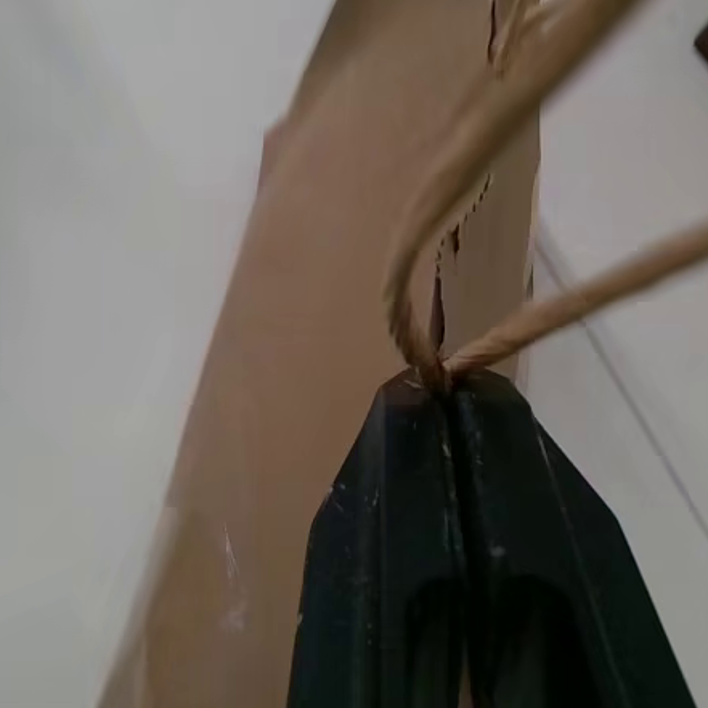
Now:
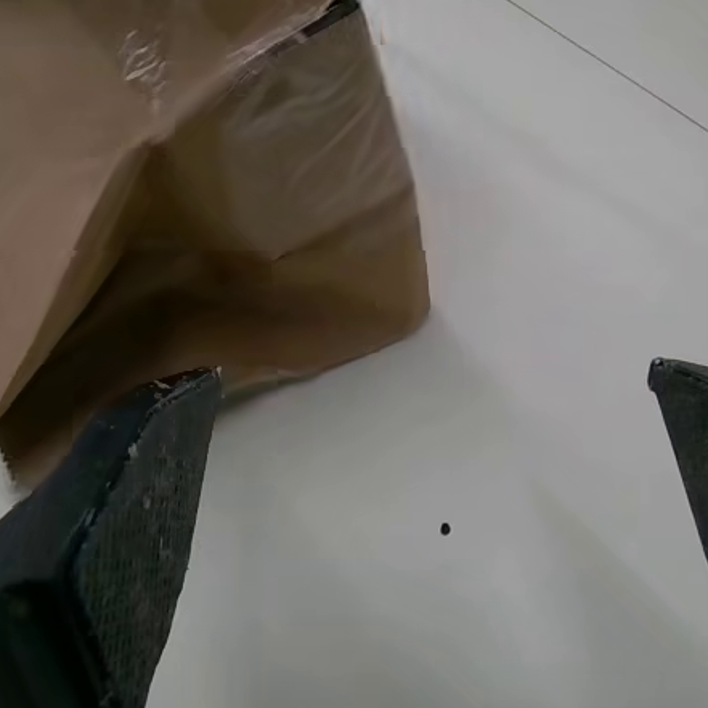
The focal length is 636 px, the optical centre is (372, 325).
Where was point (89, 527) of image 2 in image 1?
on the gripper
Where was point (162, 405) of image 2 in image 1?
on the gripper
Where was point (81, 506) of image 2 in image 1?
on the gripper
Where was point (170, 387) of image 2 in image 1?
on the gripper
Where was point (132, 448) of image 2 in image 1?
on the gripper
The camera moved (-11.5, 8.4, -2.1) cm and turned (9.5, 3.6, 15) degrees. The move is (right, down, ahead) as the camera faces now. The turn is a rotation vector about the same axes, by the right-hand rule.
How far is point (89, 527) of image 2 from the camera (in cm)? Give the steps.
Same point in image 1: it moves with the camera, so can't triangulate
Depth by eye: about 6.0 cm
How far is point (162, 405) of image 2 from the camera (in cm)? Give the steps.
Same point in image 1: it moves with the camera, so can't triangulate
Depth by eye: about 8.0 cm
